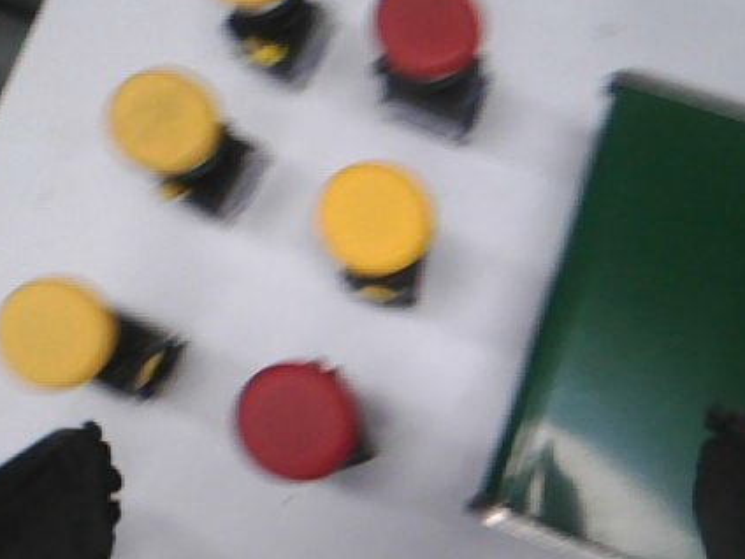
To make the red button at (427, 20)'s bounding box enclose the yellow button at (57, 333) as well, do you extend it on the right or left side? -> Left
Which way would a fan aimed from the yellow button at (57, 333) at the red button at (427, 20) push the air, left or right as seen by the camera? -> Right
